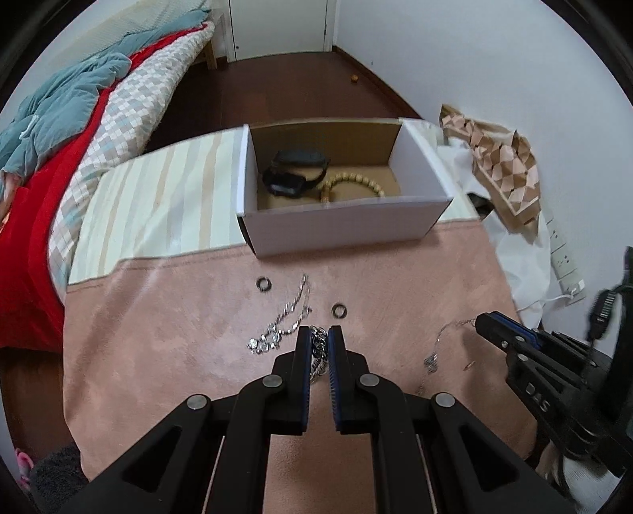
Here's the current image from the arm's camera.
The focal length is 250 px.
Which has the lower depth value, the surface at (188,335) or the surface at (475,197)? the surface at (188,335)
Let me know the depth of the surface at (495,412). ~16.7 cm
Tell me how far into the scene the surface at (183,200) sits, measured from the camera. ~25.3 cm
How far are the surface at (130,194) and the surface at (475,197) from each other? ~84.8 cm
i need the depth for the surface at (295,305) ~21.6 cm
Depth estimate for the surface at (231,229), please. ~24.8 cm
does the surface at (130,194) exceed 20 cm in distance from the camera yes
